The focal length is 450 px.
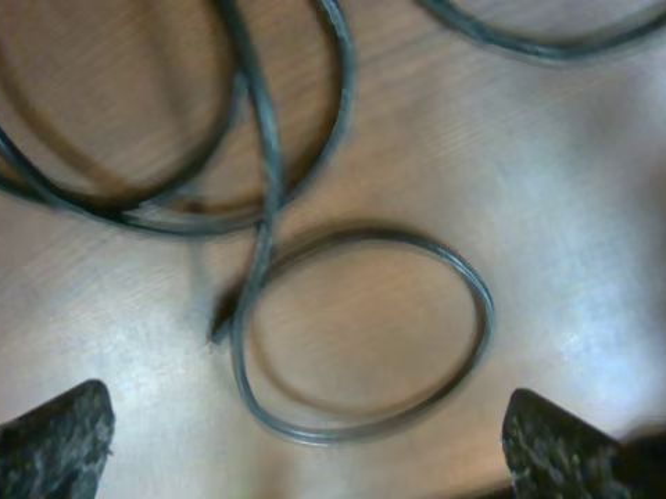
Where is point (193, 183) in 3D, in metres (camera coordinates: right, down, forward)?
(-0.054, -0.026, 0.174)

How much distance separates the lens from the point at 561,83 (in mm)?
172

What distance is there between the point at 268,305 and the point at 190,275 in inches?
1.56

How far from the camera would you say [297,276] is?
0.682ft

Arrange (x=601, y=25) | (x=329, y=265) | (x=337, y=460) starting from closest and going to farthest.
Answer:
(x=601, y=25) → (x=329, y=265) → (x=337, y=460)

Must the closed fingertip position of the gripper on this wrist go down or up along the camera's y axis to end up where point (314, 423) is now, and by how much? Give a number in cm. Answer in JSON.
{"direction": "down", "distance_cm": 7.2}

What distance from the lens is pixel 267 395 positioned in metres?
0.25

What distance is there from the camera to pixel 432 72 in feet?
0.53

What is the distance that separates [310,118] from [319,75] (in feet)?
0.05

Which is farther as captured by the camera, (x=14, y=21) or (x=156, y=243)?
(x=156, y=243)

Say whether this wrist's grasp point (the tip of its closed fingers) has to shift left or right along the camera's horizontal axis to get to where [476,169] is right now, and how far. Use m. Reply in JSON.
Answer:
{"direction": "right", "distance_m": 0.064}

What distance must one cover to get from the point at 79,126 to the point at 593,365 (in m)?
0.30

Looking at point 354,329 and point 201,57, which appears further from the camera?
point 354,329

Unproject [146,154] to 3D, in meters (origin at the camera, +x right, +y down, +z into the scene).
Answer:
(-0.070, -0.035, 0.165)

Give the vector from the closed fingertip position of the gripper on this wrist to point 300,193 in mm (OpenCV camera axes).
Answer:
(-9, -57, 88)

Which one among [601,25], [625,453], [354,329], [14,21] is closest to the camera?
[625,453]

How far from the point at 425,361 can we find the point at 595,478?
7.35 inches

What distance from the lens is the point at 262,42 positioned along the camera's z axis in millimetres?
149

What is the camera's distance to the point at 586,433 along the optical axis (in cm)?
7.5

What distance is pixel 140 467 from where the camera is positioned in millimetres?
278

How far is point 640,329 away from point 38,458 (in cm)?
29.9

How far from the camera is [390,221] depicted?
0.20 m

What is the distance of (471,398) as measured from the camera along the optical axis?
11.09 inches

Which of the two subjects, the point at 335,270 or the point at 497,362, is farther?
the point at 497,362

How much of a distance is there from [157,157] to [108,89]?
28mm

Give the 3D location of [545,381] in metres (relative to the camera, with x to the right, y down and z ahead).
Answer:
(0.132, 0.082, 0.282)

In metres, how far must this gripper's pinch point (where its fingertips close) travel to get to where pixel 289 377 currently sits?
0.16
